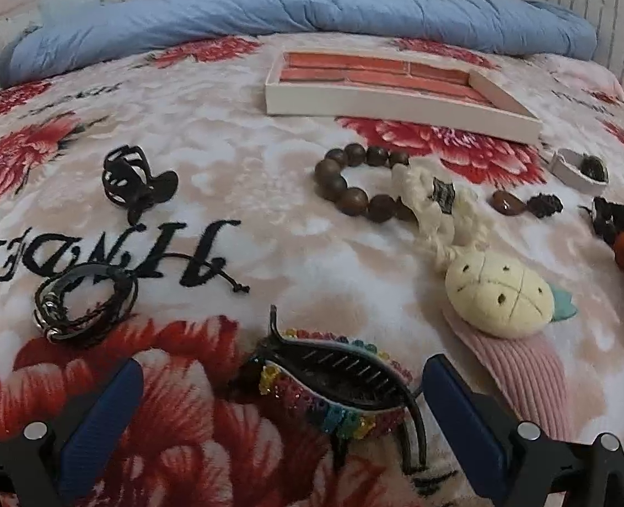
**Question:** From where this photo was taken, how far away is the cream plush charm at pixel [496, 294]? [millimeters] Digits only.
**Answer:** 130

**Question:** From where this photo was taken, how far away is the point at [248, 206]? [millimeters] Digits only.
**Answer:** 231

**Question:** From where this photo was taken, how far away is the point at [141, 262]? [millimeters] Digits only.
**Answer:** 189

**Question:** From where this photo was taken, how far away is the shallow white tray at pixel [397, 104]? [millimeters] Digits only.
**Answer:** 323

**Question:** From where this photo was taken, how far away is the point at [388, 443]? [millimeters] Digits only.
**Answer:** 121

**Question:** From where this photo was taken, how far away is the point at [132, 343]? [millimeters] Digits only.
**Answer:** 144

